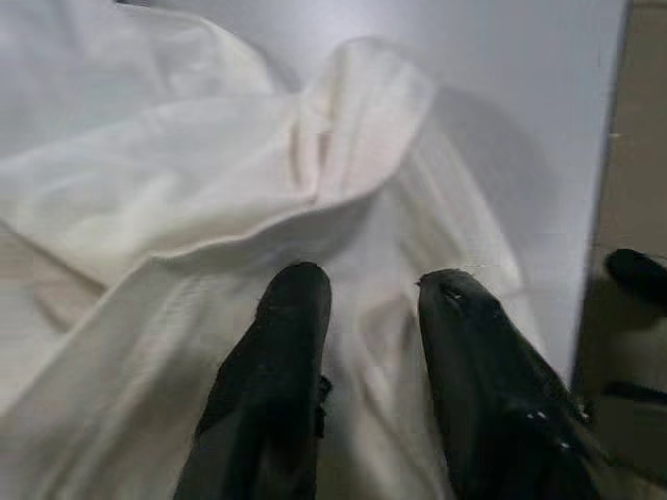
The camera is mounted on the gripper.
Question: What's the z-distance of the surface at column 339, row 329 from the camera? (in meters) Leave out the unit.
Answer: 0.106

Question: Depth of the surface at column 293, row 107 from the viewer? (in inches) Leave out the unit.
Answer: 4.8

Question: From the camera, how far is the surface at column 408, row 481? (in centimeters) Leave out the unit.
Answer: 8.8

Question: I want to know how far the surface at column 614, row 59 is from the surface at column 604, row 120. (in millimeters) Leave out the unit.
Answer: 25

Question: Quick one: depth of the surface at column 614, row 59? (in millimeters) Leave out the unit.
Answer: 149

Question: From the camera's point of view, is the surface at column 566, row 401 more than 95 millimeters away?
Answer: No

